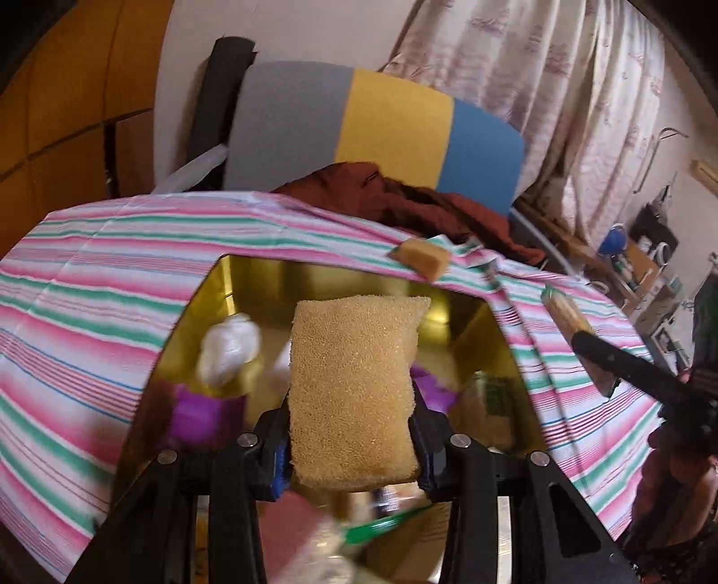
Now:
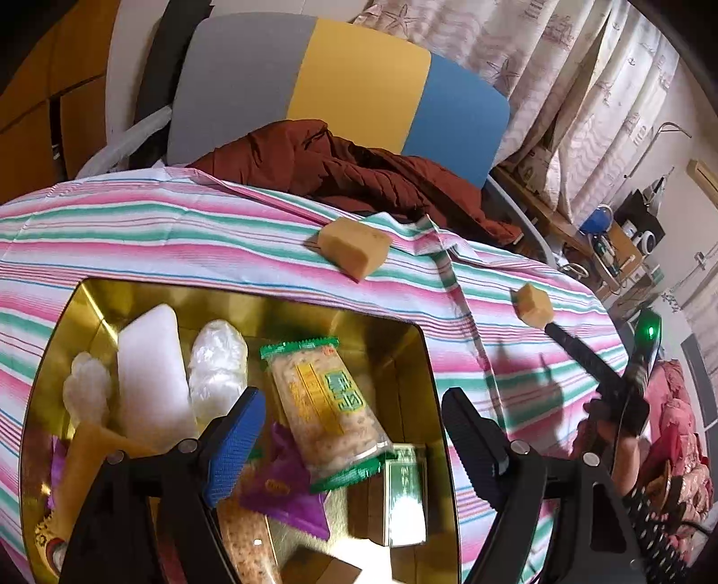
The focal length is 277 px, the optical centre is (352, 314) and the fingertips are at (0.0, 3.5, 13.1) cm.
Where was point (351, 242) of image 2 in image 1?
[425, 252]
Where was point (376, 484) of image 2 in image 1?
[473, 405]
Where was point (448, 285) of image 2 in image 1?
[495, 288]
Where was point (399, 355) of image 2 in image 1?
[472, 328]
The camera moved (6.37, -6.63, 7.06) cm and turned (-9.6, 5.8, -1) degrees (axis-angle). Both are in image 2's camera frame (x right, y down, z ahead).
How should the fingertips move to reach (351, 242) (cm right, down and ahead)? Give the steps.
Match in image 1: (425, 252)
Lens distortion: too large to triangulate
Depth by eye ≈ 26.6 cm
Right of the camera = (x - centre x) · depth / focal length = (351 - 352) · 26.6 / 277 = -0.1 cm
Down from the camera = (y - centre y) · depth / focal length = (242 - 314) · 26.6 / 277 = -6.9 cm
Offset = (right, down, depth) - fingertips = (-0.1, -6.9, 26.6) - (0.0, 3.5, 13.1) = (-0.1, -10.4, 13.5) cm
Is that point where the fingertips would close? no
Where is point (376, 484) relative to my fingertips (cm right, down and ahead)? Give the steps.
Match in image 1: (473, 405)
Lens distortion: too large to triangulate
Depth by eye ≈ 15.0 cm
Right of the camera ≈ 1.5 cm
Down from the camera ≈ 10.7 cm
Offset = (right, down, depth) - fingertips = (1.5, 10.7, 15.0) - (0.0, 3.5, 13.1) = (1.5, 7.2, 1.9) cm
Is that point where the fingertips would close? no
